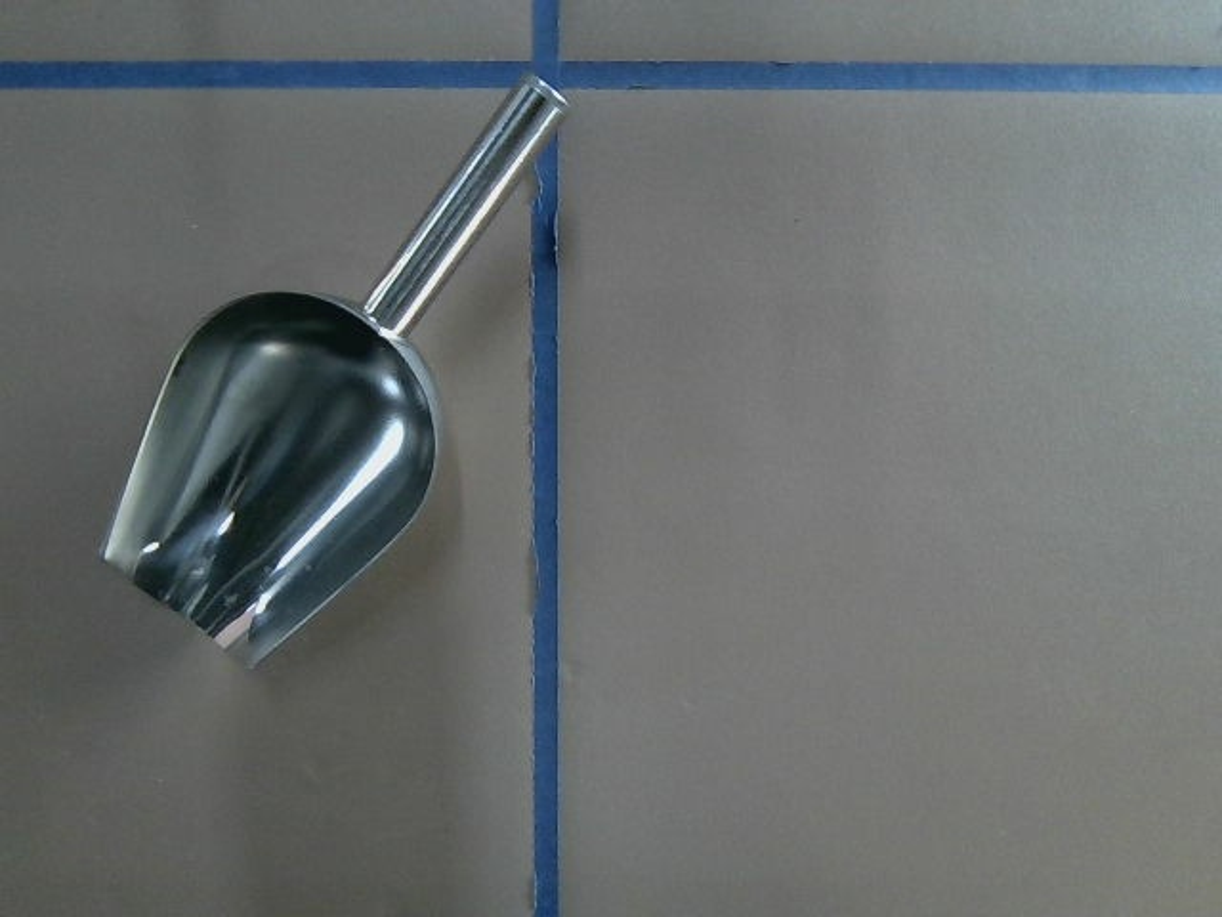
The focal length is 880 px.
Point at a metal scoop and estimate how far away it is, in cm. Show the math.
Position in the image: (287, 461)
Edges: (171, 609), (546, 84)
Span in the image = √((546 - 171)² + (609 - 84)²) = 645 px
Physical span ≈ 23.0 cm
Distance from the camera = focal length · physical span / span in the image = 880 · 23.0 / 645 = 31.4 cm
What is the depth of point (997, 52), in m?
0.33
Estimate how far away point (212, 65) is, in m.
0.33
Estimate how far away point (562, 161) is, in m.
0.33
